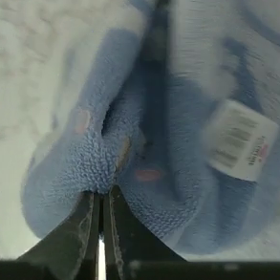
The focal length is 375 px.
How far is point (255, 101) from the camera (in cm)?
19.7
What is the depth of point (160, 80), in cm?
19.2
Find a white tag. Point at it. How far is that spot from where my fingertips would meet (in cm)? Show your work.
Where the fingertips would meet: at (102, 192), depth ≈ 14.9 cm
White tag: at (241, 137), depth ≈ 19.1 cm
Ahead = object depth - fingertip depth = 19.1 - 14.9 = 4.2 cm
Right of the fingertips ≈ 7.1 cm
Down from the fingertips ≈ -2.2 cm
Distance = √(ahead² + right² + down²) = √(4.2² + 7.1² + (-2.2)²) = 8.5 cm
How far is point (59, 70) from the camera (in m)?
0.30
